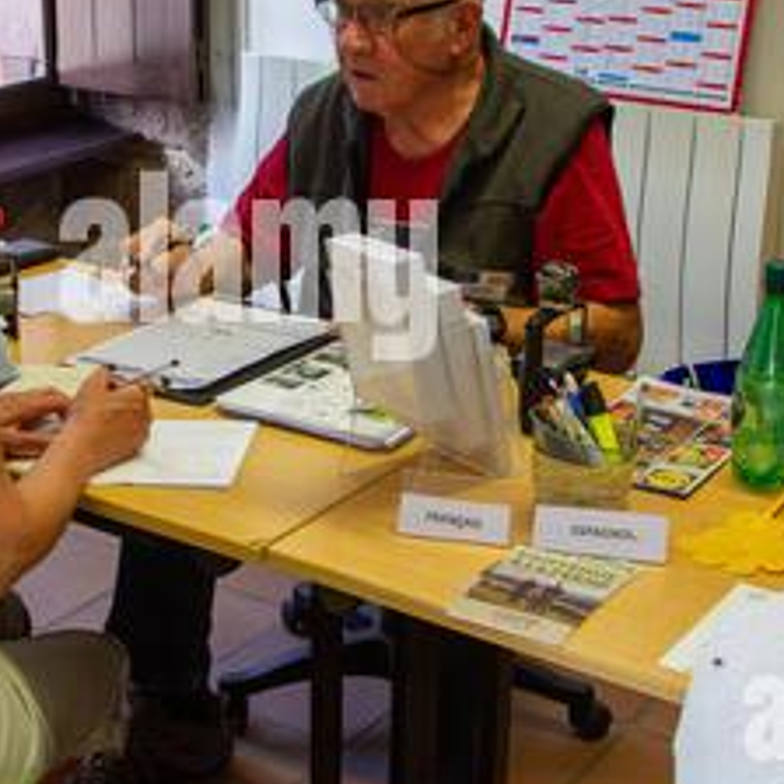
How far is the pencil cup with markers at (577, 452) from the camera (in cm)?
187.3
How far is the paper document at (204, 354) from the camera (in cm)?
239.1
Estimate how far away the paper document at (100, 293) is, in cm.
261.3
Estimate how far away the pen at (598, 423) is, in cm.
189.8
